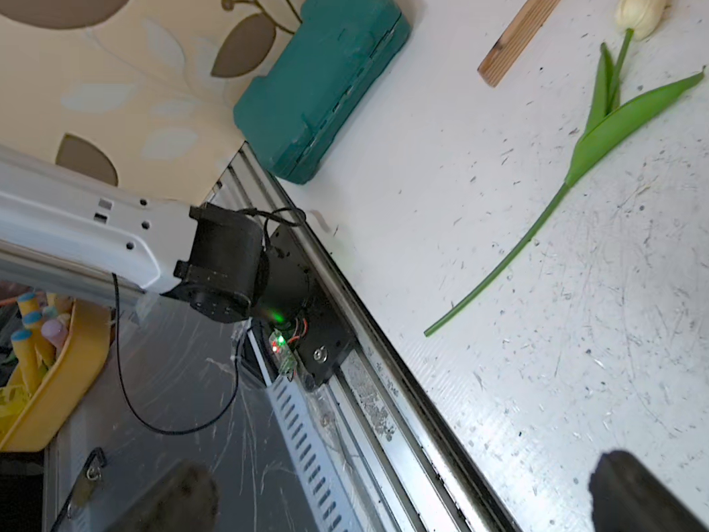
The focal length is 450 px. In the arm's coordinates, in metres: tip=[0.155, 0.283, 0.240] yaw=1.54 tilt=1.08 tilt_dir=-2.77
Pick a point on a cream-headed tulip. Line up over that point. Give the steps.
Cream-headed tulip: at (640, 9)
Spot straight below the gripper: (633, 486)
Offset right in the image ~ 0.074 m
Offset up in the image ~ 0.294 m
Image right, in the arm's axes = (cos(yaw), sin(yaw)) = (cos(1.54), sin(1.54)) = (0.031, 1.000)
Image up, in the arm's axes = (-sin(yaw), cos(yaw)) = (-1.000, 0.031)
Move = offset right * image right + offset up * image up = 0.074 * (0.031, 1.000) + 0.294 * (-1.000, 0.031) = (-0.292, 0.083) m
New position = tip + move = (0.155, 0.283) + (-0.292, 0.083) = (-0.137, 0.366) m
Distance to move = sqrt((-0.292)**2 + 0.083**2) = 0.304 m
Lined up to begin with (within 0.02 m)? 0.304 >= 0.02, so no
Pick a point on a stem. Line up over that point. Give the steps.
Stem: at (564, 188)
Spot straight below the gripper: (633, 486)
Offset right in the image ~ -0.007 m
Offset up in the image ~ 0.190 m
Image right, in the arm's axes = (cos(yaw), sin(yaw)) = (cos(1.54), sin(1.54)) = (0.031, 1.000)
Image up, in the arm's axes = (-sin(yaw), cos(yaw)) = (-1.000, 0.031)
Move = offset right * image right + offset up * image up = -0.007 * (0.031, 1.000) + 0.190 * (-1.000, 0.031) = (-0.190, -0.001) m
New position = tip + move = (0.155, 0.283) + (-0.190, -0.001) = (-0.035, 0.282) m
Distance to move = sqrt((-0.190)**2 + (-0.001)**2) = 0.190 m
Lined up to begin with (within 0.02 m)? 0.190 >= 0.02, so no
